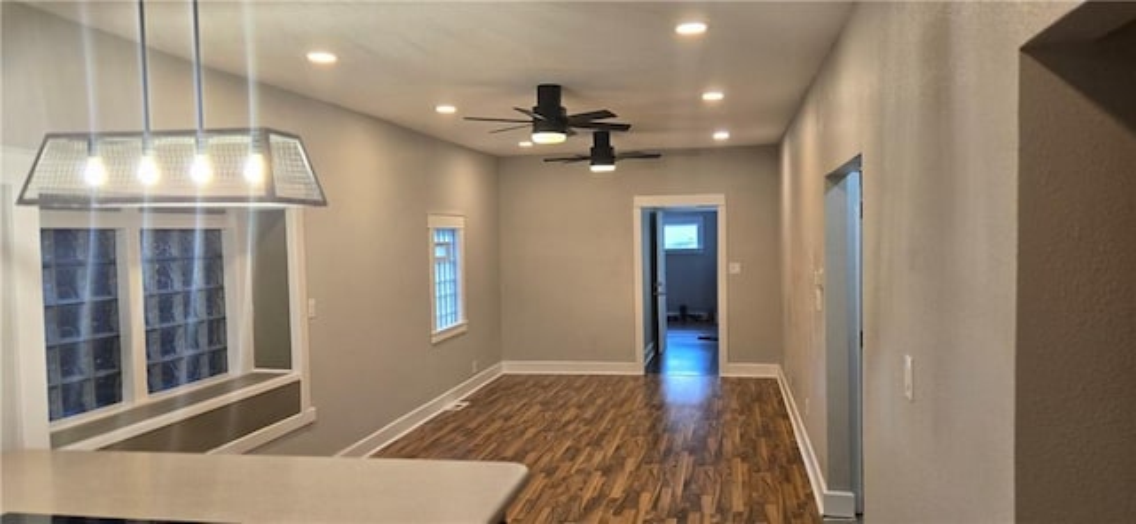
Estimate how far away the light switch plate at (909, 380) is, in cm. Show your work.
Edges: (908, 354), (908, 400)
Real size ≈ 12.7 cm
Apparent size = 400 - 354 = 46 px
Focal length ≈ 760 px
Depth = focal length × real size / apparent size = 760 × 12.7 / 46 = 209.8 cm
